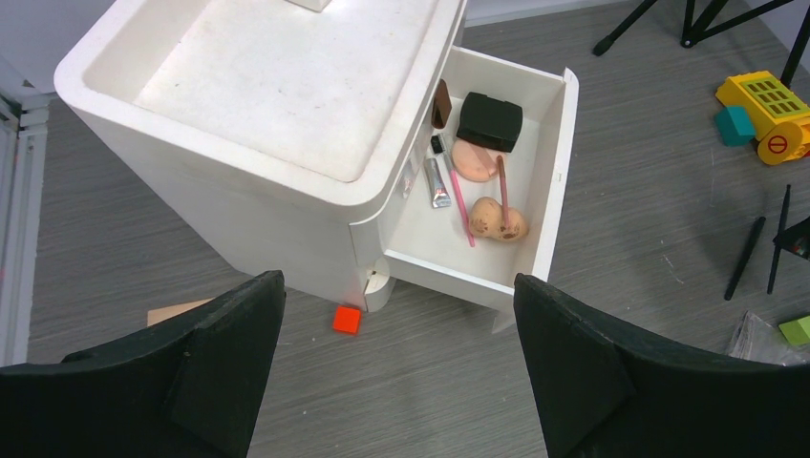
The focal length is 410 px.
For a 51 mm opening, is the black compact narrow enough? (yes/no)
No
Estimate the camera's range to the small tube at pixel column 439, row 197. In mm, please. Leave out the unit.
419
